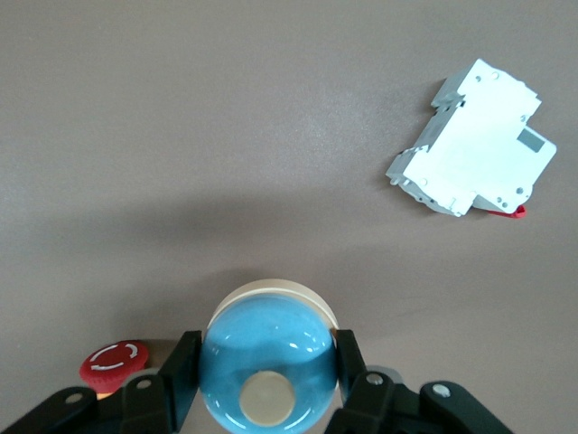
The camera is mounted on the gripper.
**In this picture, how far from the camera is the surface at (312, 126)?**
218 mm

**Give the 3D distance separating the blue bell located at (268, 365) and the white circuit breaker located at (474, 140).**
156 mm

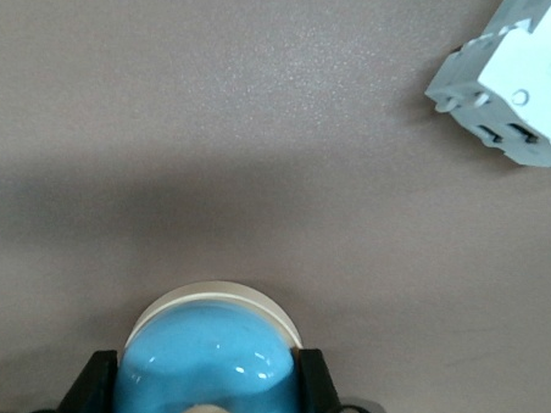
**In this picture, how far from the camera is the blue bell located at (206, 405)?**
121 mm

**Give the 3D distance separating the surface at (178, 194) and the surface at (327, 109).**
56 mm

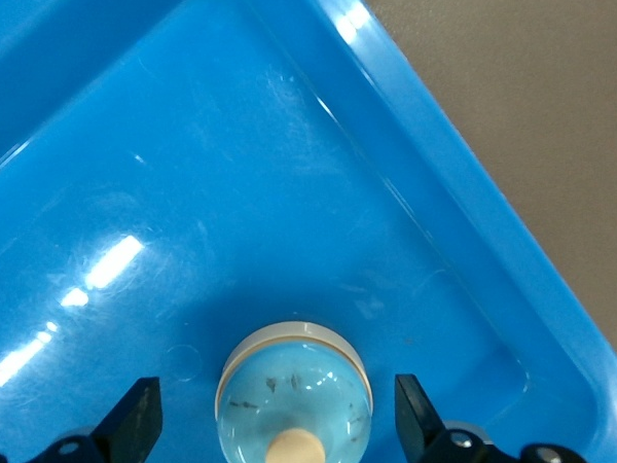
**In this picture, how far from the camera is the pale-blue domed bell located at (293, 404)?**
135 mm

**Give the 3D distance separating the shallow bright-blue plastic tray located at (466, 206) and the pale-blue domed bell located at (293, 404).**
90 mm

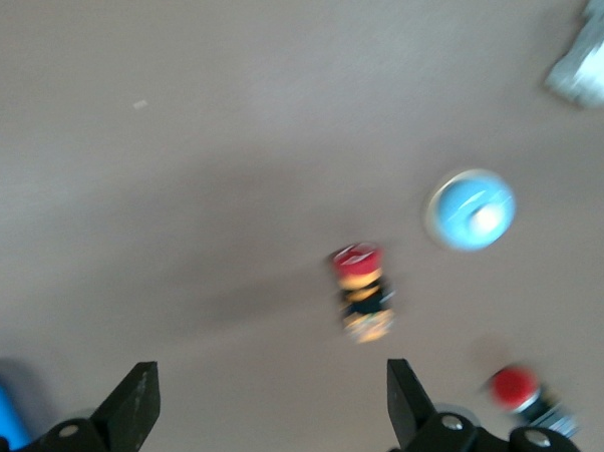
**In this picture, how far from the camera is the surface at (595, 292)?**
353 mm

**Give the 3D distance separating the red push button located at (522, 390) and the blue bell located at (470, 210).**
179 mm

